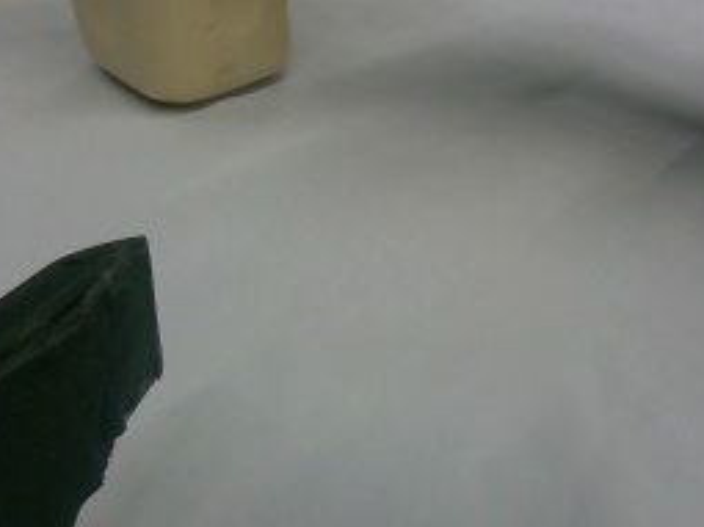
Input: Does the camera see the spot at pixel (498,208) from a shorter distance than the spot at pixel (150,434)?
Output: no
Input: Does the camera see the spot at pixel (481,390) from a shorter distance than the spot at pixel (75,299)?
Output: no
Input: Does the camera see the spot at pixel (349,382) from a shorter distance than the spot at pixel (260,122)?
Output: yes
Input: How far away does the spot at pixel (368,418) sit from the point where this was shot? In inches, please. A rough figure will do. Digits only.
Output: 7
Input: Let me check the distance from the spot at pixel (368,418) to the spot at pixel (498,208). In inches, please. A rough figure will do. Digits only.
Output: 5
